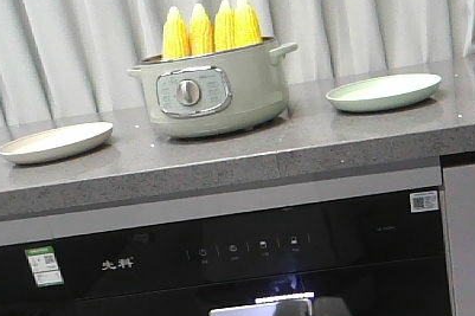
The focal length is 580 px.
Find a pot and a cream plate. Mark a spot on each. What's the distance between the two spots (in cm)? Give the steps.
Pot: at (225, 90), depth ≈ 91.2 cm
Cream plate: at (347, 101), depth ≈ 94.9 cm
Gap across the image ≈ 19.2 cm
Depth gap = 94.9 - 91.2 = 3.7 cm
Distance = sqrt(gap across the image^2 + depth gap^2) = sqrt(19.2^2 + 3.7^2) = 19.6 cm
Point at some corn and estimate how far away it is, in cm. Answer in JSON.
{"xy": [175, 47], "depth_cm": 103.2}
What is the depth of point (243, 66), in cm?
92.2
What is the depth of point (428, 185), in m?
0.841
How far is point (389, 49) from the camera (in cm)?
139.7
